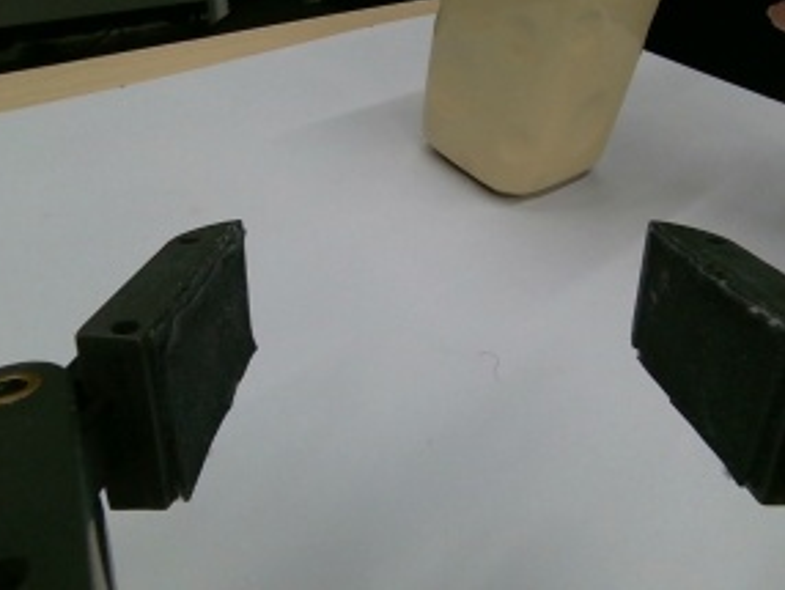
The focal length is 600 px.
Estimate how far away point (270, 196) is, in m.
0.29
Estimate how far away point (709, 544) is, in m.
0.18
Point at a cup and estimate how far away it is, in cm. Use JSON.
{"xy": [539, 61], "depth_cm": 25.7}
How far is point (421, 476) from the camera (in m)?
0.19
